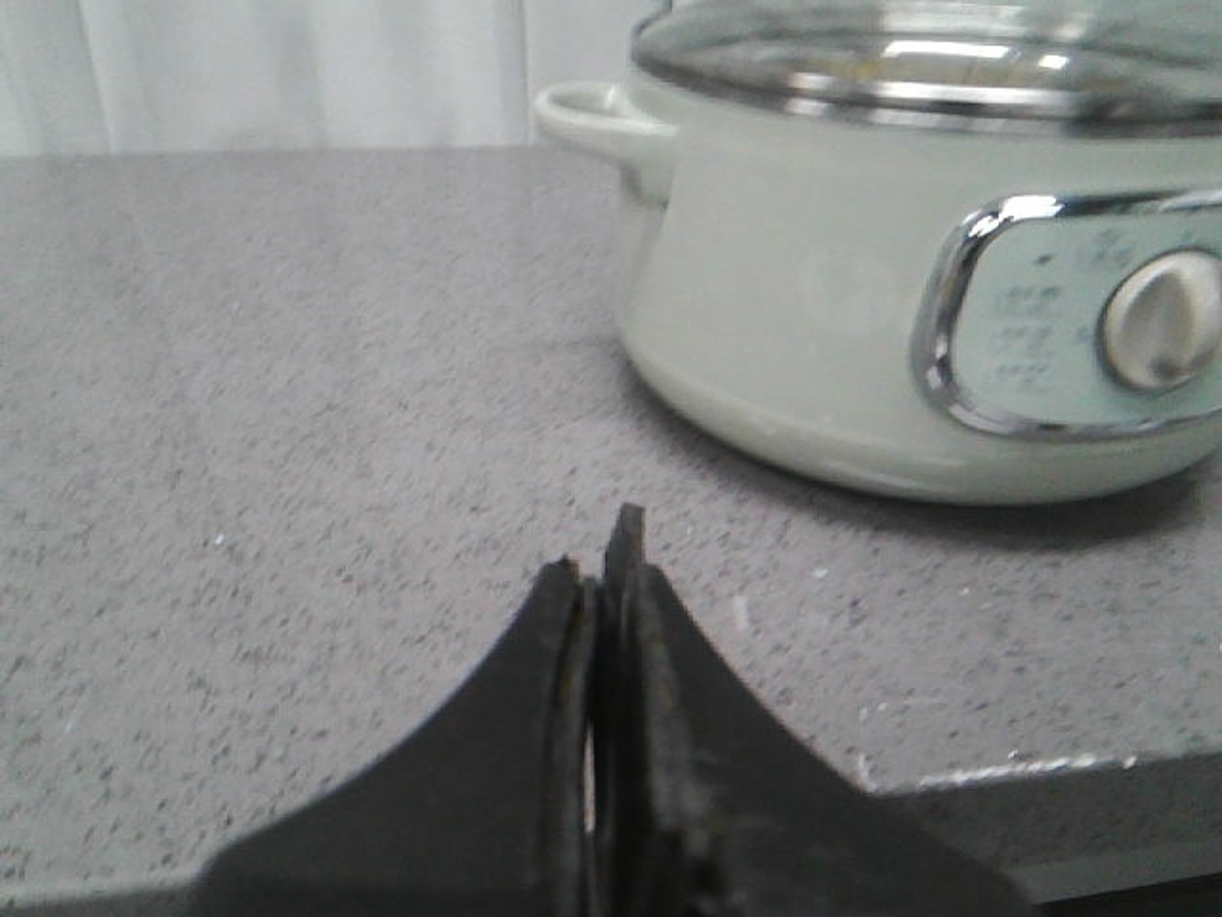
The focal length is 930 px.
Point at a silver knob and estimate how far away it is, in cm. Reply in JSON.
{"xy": [1159, 329], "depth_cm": 25.4}
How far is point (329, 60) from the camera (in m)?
0.719
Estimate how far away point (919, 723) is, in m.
0.242
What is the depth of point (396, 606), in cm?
28.0
